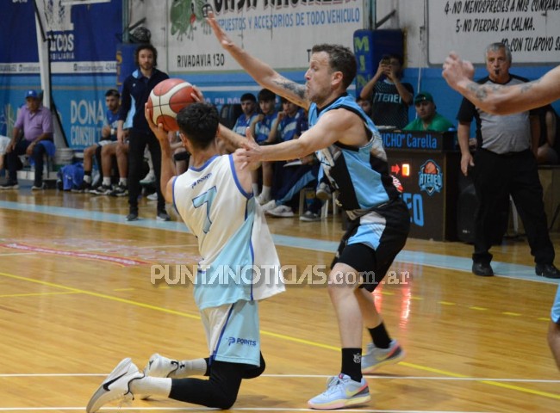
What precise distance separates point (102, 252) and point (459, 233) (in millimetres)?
4156

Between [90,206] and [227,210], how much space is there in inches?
452

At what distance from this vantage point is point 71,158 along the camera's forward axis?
19.9 metres

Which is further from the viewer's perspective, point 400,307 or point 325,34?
point 325,34

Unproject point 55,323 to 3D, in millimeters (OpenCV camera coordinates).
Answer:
(-1655, 867, 7730)

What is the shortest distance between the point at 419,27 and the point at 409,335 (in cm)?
826

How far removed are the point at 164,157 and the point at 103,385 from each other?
4.35 ft

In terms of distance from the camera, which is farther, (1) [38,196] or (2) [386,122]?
(1) [38,196]

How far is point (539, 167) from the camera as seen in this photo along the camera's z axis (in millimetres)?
12914

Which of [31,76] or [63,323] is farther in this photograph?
[31,76]

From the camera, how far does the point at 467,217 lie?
12.2 meters

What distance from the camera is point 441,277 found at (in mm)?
10008

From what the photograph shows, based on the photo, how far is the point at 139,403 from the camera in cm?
556

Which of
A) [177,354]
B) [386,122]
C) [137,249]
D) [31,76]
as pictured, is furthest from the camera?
[31,76]

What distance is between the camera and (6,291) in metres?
9.15

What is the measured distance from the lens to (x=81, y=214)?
15.4 meters

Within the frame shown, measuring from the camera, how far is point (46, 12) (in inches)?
859

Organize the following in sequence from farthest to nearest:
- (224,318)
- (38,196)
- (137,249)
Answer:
(38,196) → (137,249) → (224,318)

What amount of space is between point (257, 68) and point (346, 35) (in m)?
9.50

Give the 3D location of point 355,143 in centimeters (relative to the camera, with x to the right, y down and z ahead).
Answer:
(41, -34, 566)

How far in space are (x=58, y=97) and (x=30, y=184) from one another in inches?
83.0

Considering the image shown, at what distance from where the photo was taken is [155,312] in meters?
8.23

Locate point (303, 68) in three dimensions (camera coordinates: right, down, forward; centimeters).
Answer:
(37, -216, 1638)
